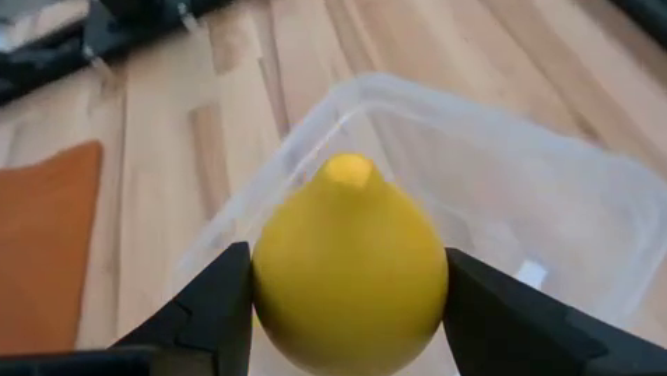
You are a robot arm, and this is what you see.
closest to cam between point [224, 287] and point [512, 41]? Answer: point [224, 287]
What's the straight distance from the yellow lemon @ [348, 271] over to point [512, 41]? I need it in centimetres. Digits only. Answer: 30
What's the depth of the yellow lemon @ [348, 271] in this frame? I need it in centimetres. Digits only. Answer: 8
How far does point [589, 197] sit from point [578, 105]? I need it in centimetres. Digits only. Answer: 7
